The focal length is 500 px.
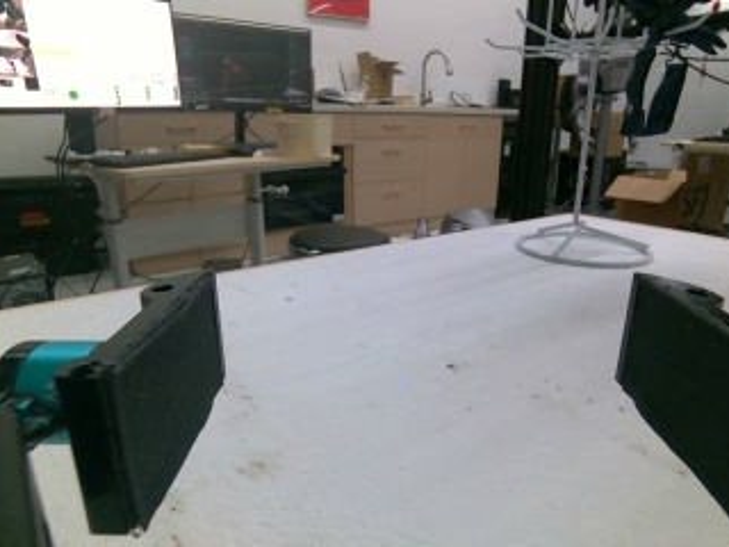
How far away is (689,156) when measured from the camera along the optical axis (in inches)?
82.78

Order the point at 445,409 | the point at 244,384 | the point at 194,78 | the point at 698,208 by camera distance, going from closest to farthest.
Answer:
1. the point at 445,409
2. the point at 244,384
3. the point at 194,78
4. the point at 698,208

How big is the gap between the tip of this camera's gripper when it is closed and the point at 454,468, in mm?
117

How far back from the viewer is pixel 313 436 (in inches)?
8.76

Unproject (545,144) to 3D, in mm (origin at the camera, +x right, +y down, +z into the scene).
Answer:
(469, -334, 1272)

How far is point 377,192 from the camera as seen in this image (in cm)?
313.0

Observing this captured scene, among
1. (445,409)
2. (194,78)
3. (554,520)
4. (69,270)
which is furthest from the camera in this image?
(69,270)

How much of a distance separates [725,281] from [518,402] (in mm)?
313

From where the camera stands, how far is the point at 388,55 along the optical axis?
10.715ft

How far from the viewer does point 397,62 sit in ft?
10.005

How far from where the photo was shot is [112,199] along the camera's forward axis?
164.6cm

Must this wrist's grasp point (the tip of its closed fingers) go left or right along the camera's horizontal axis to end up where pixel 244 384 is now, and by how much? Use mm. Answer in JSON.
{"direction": "left", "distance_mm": 76}

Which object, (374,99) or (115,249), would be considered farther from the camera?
(374,99)

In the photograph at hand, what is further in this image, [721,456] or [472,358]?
[472,358]

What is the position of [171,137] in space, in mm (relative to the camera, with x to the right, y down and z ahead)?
(-937, -660, 2415)

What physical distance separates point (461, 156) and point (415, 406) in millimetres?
3338

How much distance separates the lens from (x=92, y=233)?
2493 millimetres

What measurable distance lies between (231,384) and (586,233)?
1.560 ft

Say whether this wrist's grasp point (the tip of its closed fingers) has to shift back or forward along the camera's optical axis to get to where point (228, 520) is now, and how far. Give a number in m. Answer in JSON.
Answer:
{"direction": "forward", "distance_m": 0.063}

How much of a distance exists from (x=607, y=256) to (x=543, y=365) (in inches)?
10.90

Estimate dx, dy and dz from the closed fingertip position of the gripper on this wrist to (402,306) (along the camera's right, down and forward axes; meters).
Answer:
(0.017, 0.018, 0.261)

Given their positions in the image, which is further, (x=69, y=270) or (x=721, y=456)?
(x=69, y=270)

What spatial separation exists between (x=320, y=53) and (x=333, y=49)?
0.099m

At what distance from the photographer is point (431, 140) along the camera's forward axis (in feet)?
10.629

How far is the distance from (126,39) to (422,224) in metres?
1.847

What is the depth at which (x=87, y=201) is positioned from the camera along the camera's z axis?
244.4 cm

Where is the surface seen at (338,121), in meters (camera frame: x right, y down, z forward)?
(-0.151, -0.876, 2.863)
